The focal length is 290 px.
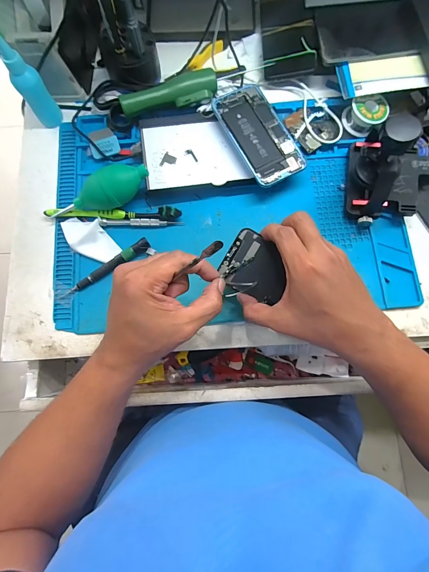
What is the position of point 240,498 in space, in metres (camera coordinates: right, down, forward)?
(0.021, 0.171, 0.230)

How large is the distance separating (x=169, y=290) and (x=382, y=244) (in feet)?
0.980

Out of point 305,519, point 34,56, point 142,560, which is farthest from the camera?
point 34,56

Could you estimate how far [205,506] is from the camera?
0.223 m

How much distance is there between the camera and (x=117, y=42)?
14.60 inches

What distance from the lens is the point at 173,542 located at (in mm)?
194

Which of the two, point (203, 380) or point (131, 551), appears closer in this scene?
point (131, 551)

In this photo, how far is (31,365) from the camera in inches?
15.45

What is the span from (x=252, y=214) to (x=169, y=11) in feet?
1.359

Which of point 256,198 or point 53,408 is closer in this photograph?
point 53,408

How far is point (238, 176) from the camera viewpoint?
39.8 centimetres

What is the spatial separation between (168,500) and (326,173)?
0.433 m

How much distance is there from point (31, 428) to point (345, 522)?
0.298 metres

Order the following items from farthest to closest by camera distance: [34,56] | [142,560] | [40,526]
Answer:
[34,56], [40,526], [142,560]

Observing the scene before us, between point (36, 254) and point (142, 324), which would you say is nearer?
point (142, 324)

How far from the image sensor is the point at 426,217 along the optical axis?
40.3 cm

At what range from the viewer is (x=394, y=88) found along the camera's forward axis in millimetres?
397

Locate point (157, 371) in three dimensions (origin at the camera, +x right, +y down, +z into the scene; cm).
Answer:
(-9.0, 13.5, 45.2)

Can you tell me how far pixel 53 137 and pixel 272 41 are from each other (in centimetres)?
36.9

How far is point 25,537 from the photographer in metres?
0.260

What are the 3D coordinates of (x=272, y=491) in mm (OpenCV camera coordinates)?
(48, 168, 235)

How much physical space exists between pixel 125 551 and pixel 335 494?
161 mm

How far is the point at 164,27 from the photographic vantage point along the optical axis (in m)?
0.515
